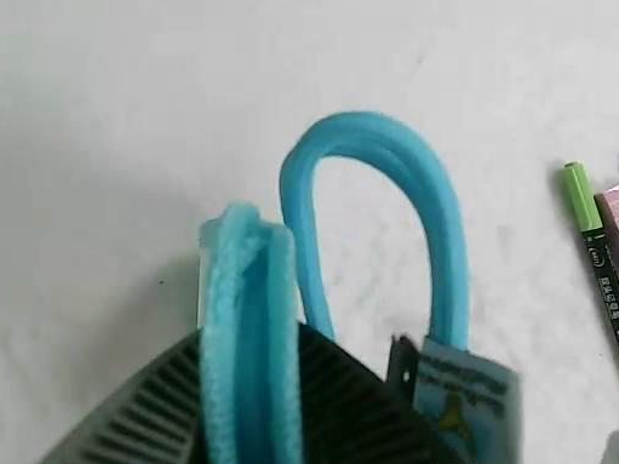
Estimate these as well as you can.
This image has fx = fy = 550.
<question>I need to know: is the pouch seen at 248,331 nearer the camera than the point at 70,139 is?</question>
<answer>yes</answer>
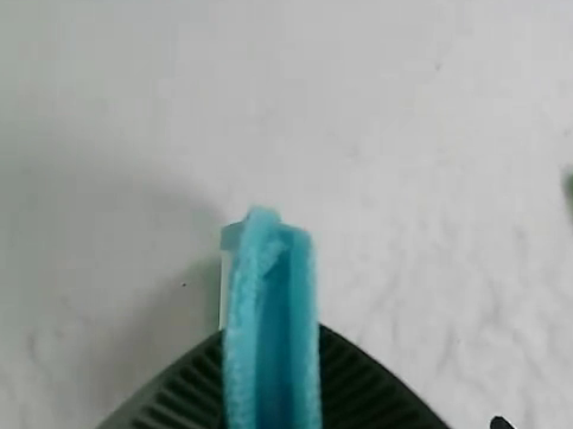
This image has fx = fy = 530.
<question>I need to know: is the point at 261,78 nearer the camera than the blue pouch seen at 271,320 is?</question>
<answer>no</answer>
